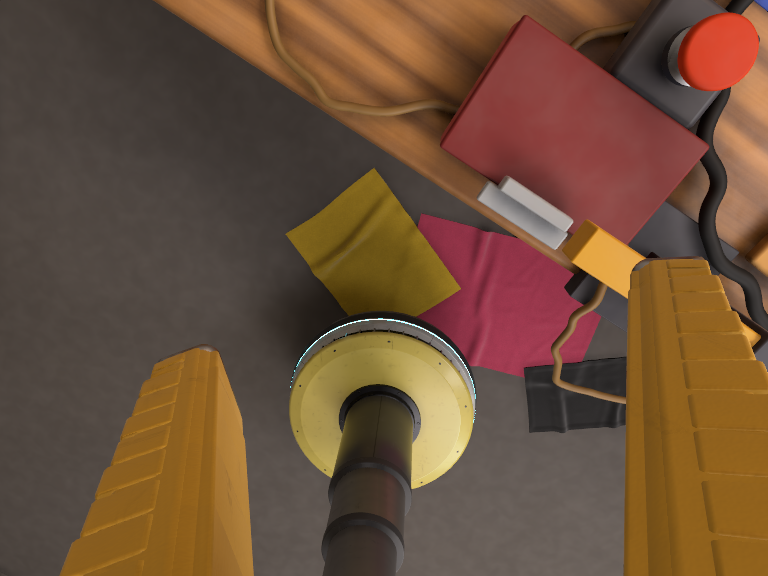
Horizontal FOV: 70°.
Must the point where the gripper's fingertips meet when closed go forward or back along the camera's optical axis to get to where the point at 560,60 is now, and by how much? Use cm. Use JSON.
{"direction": "forward", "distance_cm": 33.9}

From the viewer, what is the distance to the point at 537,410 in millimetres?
1577

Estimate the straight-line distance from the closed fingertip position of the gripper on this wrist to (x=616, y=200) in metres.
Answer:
0.453

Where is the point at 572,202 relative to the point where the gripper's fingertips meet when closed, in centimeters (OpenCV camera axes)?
(17.8, -10.4, 38.5)

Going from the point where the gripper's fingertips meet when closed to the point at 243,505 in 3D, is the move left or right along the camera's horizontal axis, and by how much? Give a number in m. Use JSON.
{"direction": "left", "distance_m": 0.044}

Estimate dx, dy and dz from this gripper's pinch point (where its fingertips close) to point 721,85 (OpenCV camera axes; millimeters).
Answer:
(271, -187, 291)

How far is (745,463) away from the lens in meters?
0.072

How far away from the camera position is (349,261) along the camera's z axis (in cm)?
146.3

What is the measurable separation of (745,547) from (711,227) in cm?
59.9

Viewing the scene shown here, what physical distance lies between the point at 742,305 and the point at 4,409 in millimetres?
1957

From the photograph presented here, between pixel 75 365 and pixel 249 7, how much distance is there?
1.426 metres

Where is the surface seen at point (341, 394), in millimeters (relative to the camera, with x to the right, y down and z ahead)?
(-101, 252, 1296)

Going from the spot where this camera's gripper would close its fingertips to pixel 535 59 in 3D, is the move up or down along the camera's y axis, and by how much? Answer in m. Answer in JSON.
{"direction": "up", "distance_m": 0.229}

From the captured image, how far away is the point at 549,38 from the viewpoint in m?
0.501

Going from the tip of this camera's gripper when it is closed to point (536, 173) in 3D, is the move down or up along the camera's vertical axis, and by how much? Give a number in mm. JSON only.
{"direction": "up", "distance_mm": 131}

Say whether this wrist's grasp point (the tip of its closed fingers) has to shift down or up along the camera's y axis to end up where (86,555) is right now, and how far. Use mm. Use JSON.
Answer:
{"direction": "down", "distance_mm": 24}

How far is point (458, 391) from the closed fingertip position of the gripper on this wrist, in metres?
1.143

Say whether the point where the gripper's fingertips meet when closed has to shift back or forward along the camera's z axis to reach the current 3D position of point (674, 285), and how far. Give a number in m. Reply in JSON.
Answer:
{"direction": "back", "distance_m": 0.038}

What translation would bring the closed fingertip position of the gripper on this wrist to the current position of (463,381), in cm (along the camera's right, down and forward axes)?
(17.4, 20.1, 110.8)

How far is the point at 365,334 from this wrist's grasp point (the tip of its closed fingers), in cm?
108.9
